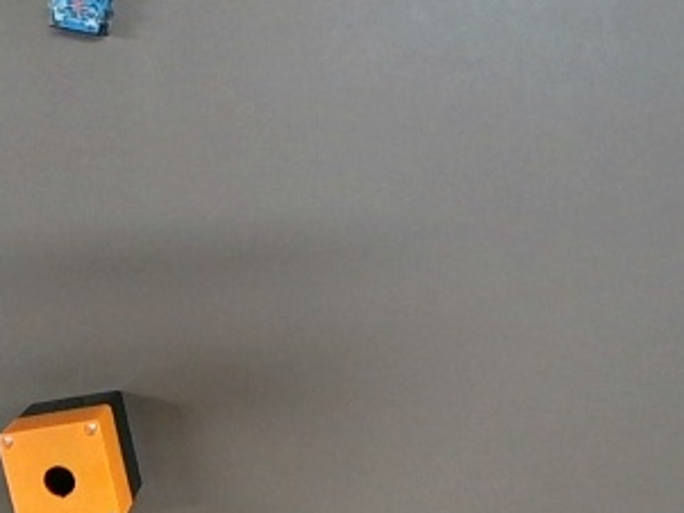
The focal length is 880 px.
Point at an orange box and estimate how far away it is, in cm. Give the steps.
Pixel: (69, 459)
Edges: (7, 481), (136, 452)
Size in pixels = √((136 - 7)² + (481 - 452)²) = 132 px
Real size ≈ 8.9 cm
Depth = focal length × real size / size in pixels = 880 × 8.9 / 132 = 59.3 cm
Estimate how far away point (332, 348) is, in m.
0.636
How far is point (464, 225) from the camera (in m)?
0.616
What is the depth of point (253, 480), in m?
0.656
